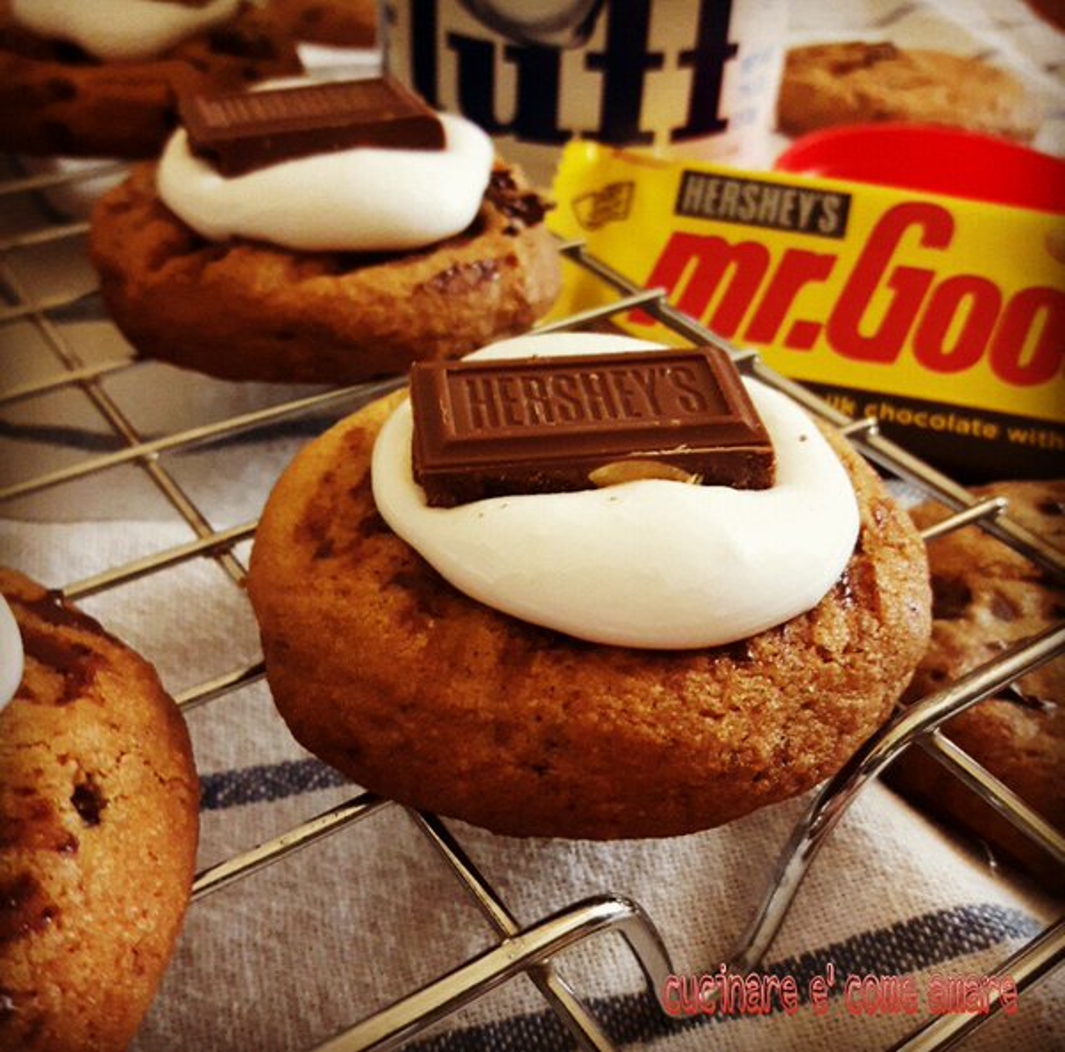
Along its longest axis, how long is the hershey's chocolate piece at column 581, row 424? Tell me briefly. The estimate for the length of the hershey's chocolate piece at column 581, row 424 is 3.5cm.
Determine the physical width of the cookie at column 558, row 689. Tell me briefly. The true width of the cookie at column 558, row 689 is 6.3cm.
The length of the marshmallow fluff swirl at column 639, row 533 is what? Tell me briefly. The physical length of the marshmallow fluff swirl at column 639, row 533 comes to roughly 4.6cm.
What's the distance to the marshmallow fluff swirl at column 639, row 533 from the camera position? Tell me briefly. The range from the camera to the marshmallow fluff swirl at column 639, row 533 is 18.4cm.
